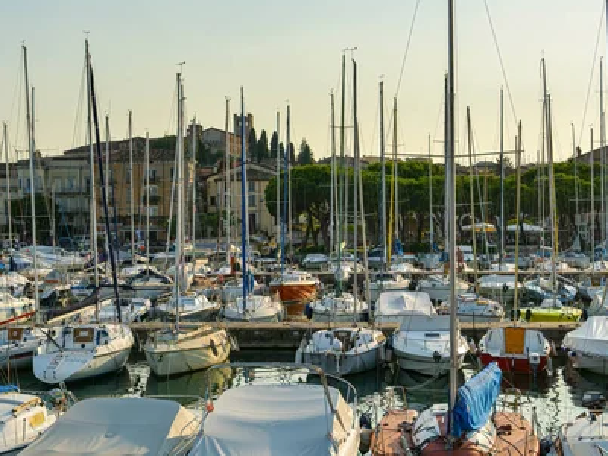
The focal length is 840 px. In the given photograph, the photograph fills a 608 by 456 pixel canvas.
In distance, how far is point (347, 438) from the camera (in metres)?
14.7

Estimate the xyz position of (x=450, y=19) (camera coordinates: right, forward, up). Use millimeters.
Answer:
(2580, 14885, 3675)

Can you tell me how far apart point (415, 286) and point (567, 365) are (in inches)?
984

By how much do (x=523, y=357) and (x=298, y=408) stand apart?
1233 cm

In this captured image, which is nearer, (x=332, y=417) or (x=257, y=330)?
(x=332, y=417)

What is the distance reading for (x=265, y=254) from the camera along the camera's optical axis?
7439 centimetres

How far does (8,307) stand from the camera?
35.9m

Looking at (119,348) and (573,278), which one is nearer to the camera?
(119,348)

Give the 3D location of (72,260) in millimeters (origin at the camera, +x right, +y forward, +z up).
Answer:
(-16065, 58211, -2269)

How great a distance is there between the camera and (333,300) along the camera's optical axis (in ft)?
116

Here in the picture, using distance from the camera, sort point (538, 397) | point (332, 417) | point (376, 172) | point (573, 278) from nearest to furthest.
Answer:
point (332, 417) → point (538, 397) → point (573, 278) → point (376, 172)

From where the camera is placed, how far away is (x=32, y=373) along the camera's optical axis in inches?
1073

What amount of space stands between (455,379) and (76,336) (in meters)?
15.0

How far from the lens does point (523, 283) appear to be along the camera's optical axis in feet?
151

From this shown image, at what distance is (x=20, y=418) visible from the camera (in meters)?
16.2

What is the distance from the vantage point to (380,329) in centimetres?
3099

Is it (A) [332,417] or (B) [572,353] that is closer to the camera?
(A) [332,417]

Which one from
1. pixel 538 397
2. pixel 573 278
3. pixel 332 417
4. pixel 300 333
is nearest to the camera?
pixel 332 417

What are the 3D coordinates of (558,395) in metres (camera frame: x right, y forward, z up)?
(7.25, 24.00, -4.78)

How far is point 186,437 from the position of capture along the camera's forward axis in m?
14.9

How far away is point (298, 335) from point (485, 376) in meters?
16.9

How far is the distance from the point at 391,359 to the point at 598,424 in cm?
1246

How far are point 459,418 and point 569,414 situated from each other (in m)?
9.59
